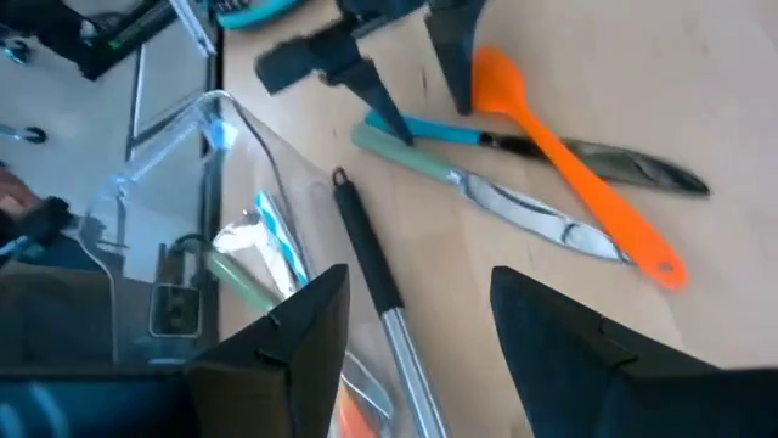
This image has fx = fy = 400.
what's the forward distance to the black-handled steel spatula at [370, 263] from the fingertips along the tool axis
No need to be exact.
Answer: ~15 centimeters
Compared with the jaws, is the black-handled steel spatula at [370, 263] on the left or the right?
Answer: left
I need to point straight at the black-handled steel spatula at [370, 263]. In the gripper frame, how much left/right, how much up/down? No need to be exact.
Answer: 2 centimeters to the left, 7 centimeters down
